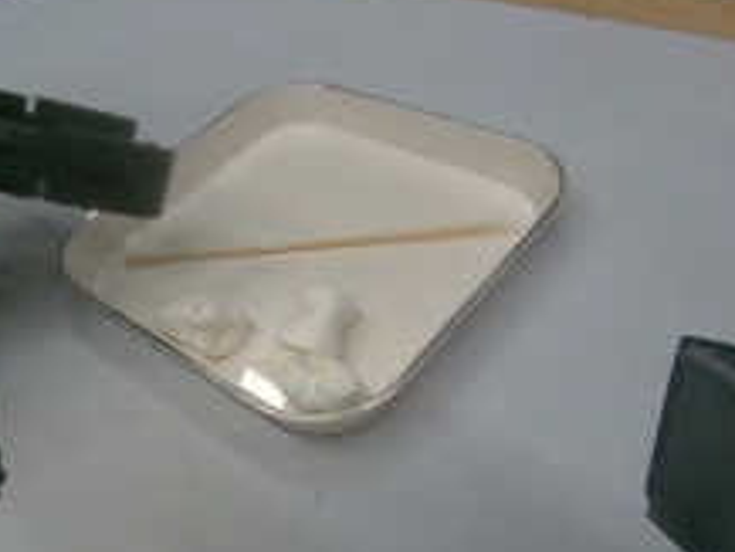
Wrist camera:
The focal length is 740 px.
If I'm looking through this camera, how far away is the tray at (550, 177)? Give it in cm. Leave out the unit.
28.0
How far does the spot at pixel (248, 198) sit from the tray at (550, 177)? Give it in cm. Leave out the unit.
11.9
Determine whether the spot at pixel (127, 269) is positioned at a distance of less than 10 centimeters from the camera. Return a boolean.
false
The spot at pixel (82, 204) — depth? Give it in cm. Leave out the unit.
23.3
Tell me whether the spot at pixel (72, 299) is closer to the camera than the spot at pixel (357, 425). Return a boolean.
false
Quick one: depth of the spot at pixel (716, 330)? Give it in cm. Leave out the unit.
24.4
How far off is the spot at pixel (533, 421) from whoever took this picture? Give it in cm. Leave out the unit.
22.4
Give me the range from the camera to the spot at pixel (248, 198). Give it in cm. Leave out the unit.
31.2
